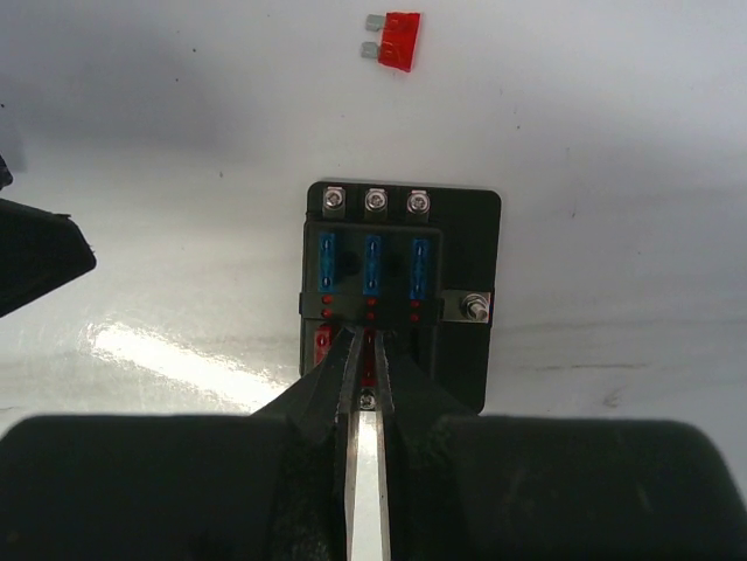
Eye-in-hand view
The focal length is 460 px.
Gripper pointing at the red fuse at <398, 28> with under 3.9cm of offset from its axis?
Nope.
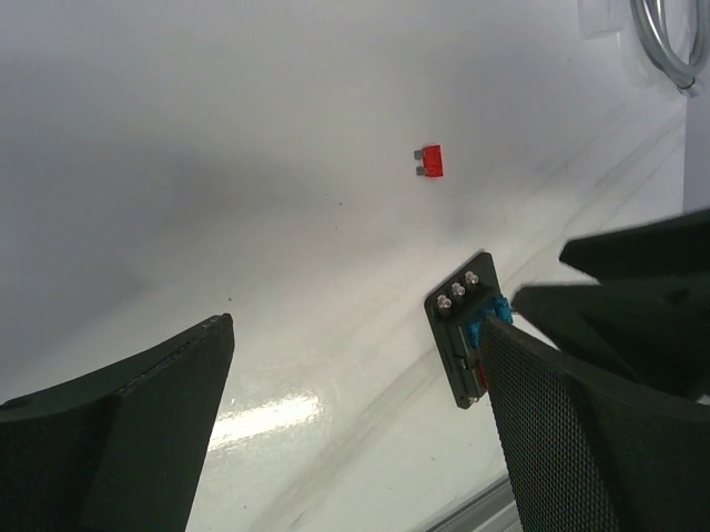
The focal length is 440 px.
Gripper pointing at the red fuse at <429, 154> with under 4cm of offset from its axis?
Nope.
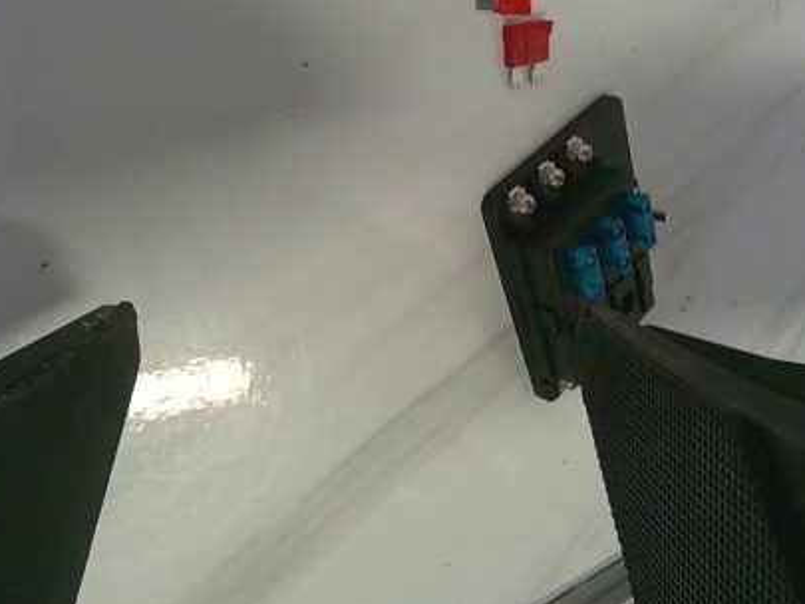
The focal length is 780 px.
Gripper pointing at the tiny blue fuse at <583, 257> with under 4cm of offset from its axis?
Nope.
